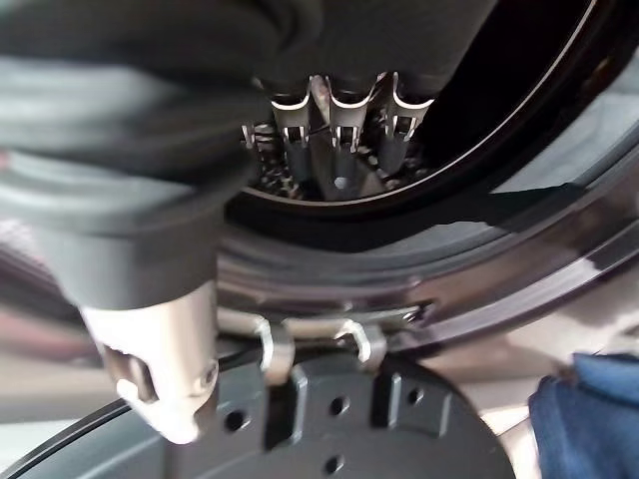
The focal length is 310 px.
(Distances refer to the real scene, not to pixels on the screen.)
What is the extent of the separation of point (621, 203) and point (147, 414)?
22.1 centimetres

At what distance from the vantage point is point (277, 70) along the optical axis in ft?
0.215

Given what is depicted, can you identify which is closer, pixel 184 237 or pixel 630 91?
pixel 184 237

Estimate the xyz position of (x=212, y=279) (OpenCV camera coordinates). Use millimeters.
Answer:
(-20, 6, 69)

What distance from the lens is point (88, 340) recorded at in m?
0.149

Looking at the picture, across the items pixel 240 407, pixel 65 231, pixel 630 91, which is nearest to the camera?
pixel 65 231

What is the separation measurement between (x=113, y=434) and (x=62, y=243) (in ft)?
0.245

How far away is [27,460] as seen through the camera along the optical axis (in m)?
0.102

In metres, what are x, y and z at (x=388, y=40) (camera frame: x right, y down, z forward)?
(0.016, -0.042, 0.061)

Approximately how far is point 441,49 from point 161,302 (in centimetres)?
7.6

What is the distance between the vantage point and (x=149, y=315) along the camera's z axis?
0.201 ft

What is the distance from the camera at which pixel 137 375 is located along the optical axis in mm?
68

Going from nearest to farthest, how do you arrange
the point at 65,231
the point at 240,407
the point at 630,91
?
the point at 65,231
the point at 240,407
the point at 630,91

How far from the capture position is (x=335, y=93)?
11.5 cm

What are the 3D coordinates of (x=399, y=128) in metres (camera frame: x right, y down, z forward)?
(0.039, -0.051, 0.129)

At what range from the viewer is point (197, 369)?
0.237ft

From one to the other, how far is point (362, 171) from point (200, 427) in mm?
140

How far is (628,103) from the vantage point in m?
0.135

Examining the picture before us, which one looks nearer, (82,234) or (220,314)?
(82,234)

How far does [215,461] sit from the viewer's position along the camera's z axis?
0.093m

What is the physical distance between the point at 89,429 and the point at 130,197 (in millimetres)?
93

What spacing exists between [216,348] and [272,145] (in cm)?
11.2

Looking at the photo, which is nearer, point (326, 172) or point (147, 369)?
point (147, 369)
